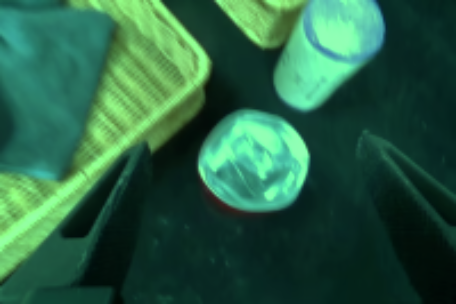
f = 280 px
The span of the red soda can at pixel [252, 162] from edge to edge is 0.056 m.
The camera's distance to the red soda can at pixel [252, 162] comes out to 0.143 m.
